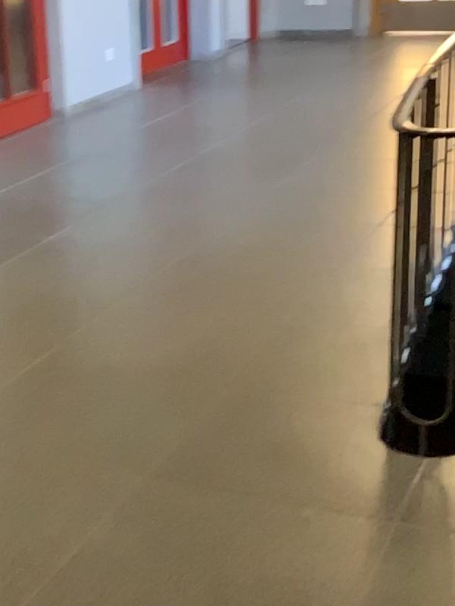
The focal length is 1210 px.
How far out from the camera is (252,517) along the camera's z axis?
10.1 ft

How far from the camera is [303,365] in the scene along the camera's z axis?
4.05 meters

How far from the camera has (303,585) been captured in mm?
2784

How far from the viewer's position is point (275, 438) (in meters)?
3.51

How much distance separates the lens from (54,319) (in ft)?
14.7

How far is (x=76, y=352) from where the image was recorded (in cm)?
414

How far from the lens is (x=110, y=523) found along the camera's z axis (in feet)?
9.97

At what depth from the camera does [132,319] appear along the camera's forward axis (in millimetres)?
4470
